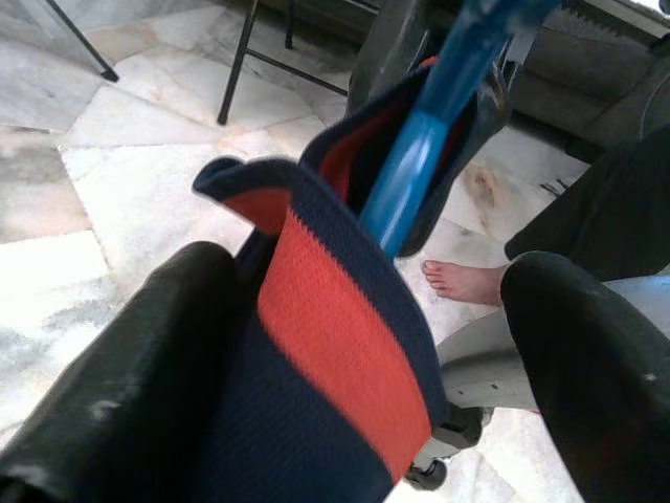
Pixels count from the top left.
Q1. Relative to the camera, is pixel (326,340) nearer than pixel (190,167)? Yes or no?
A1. Yes.

